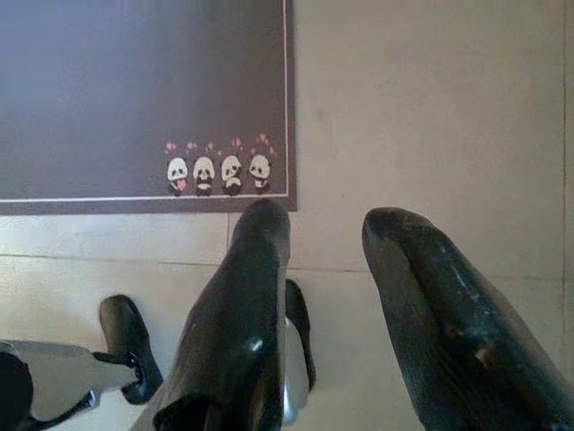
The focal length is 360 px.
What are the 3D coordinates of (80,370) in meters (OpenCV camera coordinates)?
(-0.254, 0.195, 0.442)

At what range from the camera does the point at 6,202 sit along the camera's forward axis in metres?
0.675

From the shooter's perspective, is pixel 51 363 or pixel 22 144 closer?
pixel 51 363

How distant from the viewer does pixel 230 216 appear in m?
0.640

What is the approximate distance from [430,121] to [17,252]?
790 mm

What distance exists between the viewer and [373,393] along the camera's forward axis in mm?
612

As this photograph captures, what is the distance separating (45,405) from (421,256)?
1.501ft

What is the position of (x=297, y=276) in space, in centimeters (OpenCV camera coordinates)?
(1.8, 11.2, 62.9)

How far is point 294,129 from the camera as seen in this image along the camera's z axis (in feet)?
2.087

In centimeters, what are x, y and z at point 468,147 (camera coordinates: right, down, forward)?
(31.3, -11.0, 62.0)

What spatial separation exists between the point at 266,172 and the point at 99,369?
0.388 m

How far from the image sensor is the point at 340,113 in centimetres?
63.3

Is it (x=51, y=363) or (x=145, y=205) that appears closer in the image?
(x=51, y=363)

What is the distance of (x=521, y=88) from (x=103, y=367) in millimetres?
798

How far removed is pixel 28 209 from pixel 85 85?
0.254 meters

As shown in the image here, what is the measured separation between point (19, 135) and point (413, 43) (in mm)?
744

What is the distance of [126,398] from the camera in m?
0.621

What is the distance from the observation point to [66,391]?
0.411 metres

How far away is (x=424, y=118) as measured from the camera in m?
0.625

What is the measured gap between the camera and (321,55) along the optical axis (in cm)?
63.9
